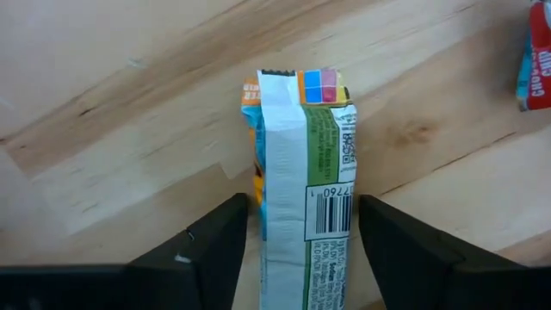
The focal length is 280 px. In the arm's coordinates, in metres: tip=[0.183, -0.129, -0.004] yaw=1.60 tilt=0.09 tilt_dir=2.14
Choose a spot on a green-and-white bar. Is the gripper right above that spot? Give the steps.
Green-and-white bar: at (306, 173)
Spot straight below the gripper: (303, 206)
Error right in the image ≈ -0.002 m
Error up in the image ≈ 0.020 m
Image right, in the arm's axes = (cos(yaw), sin(yaw)) = (cos(1.60), sin(1.60)) = (-0.029, 1.000)
Image up, in the arm's axes = (-sin(yaw), cos(yaw)) = (-1.000, -0.029)
Move = error right × image right + error up × image up = -0.002 × (-0.029, 1.000) + 0.020 × (-1.000, -0.029) = (-0.020, -0.003) m
Goal = tip + move = (0.183, -0.129) + (-0.020, -0.003) = (0.163, -0.132) m
Distance to move = √((-0.020)² + (-0.003)²) = 0.02022 m
Lined up (within 0.02 m)? 0.02022 ≥ 0.02, so no
